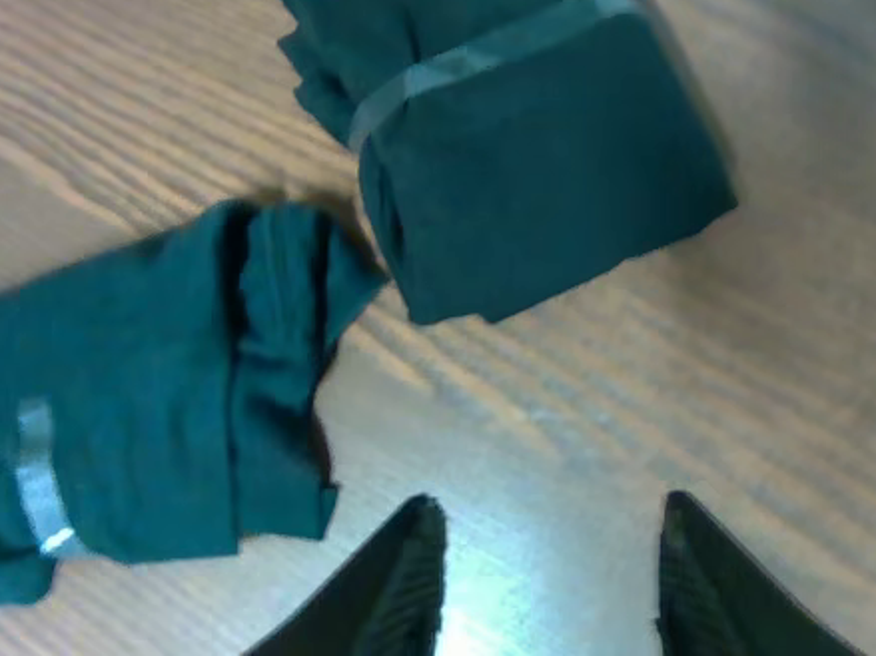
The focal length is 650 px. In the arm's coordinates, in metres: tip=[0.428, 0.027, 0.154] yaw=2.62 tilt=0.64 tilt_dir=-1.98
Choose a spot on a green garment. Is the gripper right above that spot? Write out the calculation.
Green garment: pixel (164, 345)
Going straight down, the gripper lands at: (568, 458)
Error right in the picture ~ -0.150 m
Error up in the picture ~ 0.041 m
Picture right, in the arm's axes = (cos(yaw), sin(yaw)) = (cos(2.62), sin(2.62)) = (-0.867, 0.498)
Picture up, in the arm's axes = (-sin(yaw), cos(yaw)) = (-0.498, -0.867)
Move = error right * picture right + error up * picture up = -0.150 * (-0.867, 0.498) + 0.041 * (-0.498, -0.867) = (0.110, -0.110) m
Goal = tip + move = (0.428, 0.027) + (0.110, -0.110) = (0.538, -0.083) m
Distance to move = sqrt(0.110**2 + (-0.110)**2) = 0.156 m
Lined up (within 0.02 m)? 0.156 >= 0.02, so no
